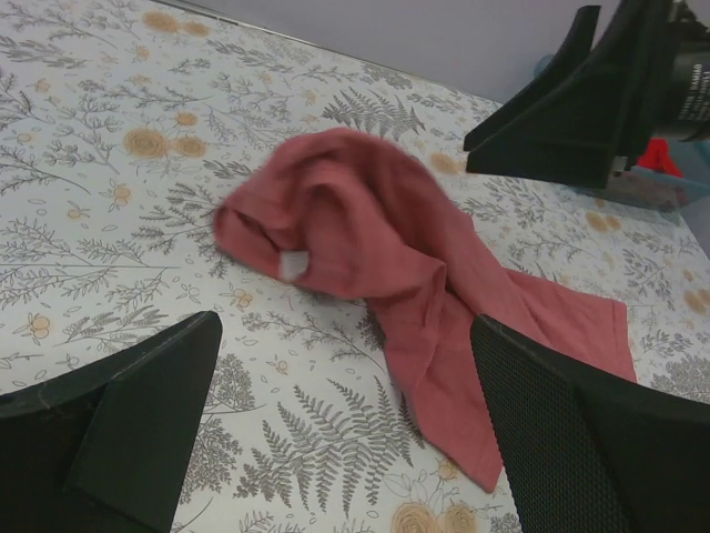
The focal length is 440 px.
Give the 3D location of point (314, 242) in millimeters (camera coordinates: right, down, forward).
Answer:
(-26, -23, 361)

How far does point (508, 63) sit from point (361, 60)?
10.14 inches

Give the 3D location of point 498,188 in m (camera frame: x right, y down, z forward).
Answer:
(0.208, -0.112, 0.593)

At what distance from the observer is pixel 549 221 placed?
0.597 metres

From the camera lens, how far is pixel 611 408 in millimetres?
71

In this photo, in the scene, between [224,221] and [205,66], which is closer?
[224,221]

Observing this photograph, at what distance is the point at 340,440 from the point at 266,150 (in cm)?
30.3

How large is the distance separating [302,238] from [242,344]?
0.100 meters

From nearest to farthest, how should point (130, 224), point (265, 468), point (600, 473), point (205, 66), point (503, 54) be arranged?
point (600, 473)
point (265, 468)
point (130, 224)
point (205, 66)
point (503, 54)

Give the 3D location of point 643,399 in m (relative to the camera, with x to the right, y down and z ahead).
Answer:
(0.053, 0.023, 0.077)

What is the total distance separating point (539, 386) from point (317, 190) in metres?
0.264

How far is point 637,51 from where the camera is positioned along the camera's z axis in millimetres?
216

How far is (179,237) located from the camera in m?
0.376

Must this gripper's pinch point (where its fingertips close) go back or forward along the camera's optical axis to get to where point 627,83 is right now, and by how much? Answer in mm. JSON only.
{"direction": "forward", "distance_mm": 76}

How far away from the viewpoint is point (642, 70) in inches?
8.66

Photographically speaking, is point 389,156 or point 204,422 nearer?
point 204,422

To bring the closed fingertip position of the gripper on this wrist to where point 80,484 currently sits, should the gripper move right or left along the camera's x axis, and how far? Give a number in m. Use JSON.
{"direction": "left", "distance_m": 0.044}

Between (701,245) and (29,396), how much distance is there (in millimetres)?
949

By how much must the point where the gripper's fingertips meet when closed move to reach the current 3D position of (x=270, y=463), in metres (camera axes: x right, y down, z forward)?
(-0.053, 0.120, 0.161)

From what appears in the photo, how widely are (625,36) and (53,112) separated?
44.7 centimetres

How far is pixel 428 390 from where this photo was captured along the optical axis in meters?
0.385

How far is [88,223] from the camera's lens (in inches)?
13.85

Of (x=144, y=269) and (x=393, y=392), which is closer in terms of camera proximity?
(x=144, y=269)

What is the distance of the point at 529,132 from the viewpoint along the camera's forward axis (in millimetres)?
255

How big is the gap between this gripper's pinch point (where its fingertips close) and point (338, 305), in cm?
25.1

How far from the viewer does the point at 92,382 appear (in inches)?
3.34

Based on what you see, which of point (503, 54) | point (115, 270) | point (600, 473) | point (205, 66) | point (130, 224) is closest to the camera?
point (600, 473)
